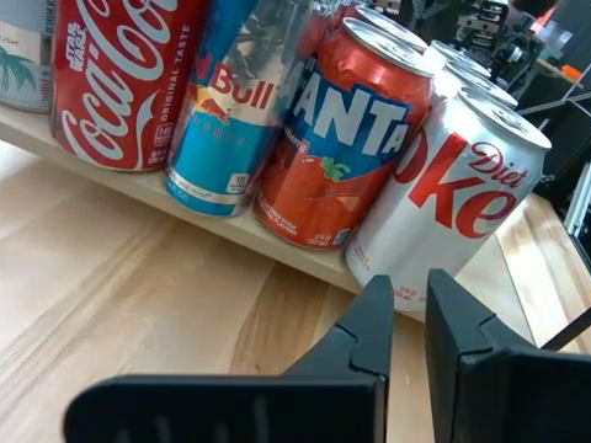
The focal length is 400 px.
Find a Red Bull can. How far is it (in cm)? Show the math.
Location: (250, 55)
Endpoints: (188, 86), (285, 115)
Span in the image = sqrt((285 - 188)^2 + (115 - 86)^2) = 101 px
Actual span ≈ 5.0 cm
Distance from the camera = focal length * actual span / span in the image = 400 * 5.0 / 101 = 19.8 cm
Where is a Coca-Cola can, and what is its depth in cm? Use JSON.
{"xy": [467, 174], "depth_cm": 19.8}
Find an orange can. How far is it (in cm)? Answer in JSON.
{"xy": [360, 110], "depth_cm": 19.6}
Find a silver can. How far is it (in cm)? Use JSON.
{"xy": [6, 25], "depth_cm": 19.9}
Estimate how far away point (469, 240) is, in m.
0.224
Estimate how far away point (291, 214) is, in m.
0.238
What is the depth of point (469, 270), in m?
0.414
